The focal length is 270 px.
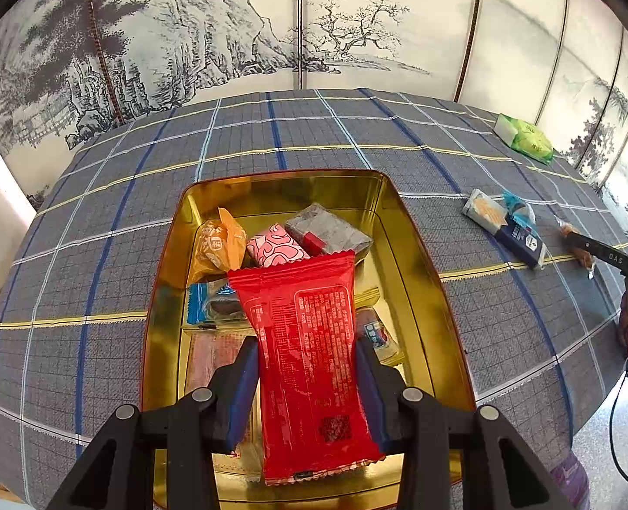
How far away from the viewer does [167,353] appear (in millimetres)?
147

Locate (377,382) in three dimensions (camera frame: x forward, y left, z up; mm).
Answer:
(81, -22, -43)

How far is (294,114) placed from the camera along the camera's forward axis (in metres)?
0.42

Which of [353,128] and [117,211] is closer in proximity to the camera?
[117,211]

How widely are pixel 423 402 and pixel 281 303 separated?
2.96 inches

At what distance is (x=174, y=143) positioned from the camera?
1.191ft

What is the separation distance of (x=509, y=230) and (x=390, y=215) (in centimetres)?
15.7

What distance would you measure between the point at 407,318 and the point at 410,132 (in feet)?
1.12

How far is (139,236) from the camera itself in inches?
9.41

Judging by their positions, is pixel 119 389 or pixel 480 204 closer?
pixel 119 389

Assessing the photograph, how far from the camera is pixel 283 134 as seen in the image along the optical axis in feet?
1.20

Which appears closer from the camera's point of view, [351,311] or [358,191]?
[351,311]

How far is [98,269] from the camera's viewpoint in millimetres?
212

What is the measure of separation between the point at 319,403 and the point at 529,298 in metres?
0.24

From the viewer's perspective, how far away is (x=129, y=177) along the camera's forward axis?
0.31m

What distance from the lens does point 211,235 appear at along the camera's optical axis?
0.19m

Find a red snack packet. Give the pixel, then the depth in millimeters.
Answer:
(297,298), 121 millimeters

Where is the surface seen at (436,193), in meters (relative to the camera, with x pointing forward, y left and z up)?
(0.292, -0.147, 0.075)

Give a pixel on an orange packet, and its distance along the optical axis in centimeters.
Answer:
(217, 246), 18.5 centimeters

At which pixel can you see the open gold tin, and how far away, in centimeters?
[410,242], 18.9 centimeters
